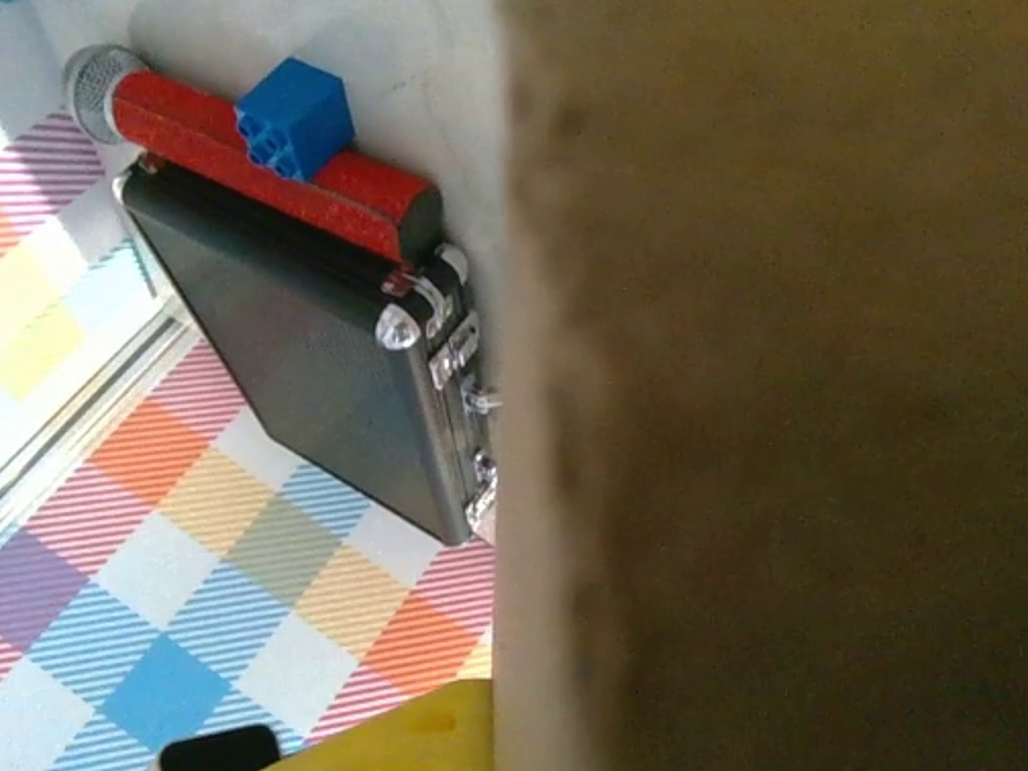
Prompt: Is the strip of image to the left of the black case at pixel 306,368 narrower than the strip to its right?
Response: yes

Prompt: If a pan meant to centre the red cylinder at pixel 192,123 went the wrong way, which edge of the view would the red cylinder at pixel 192,123 drift toward, right or left?
Response: left

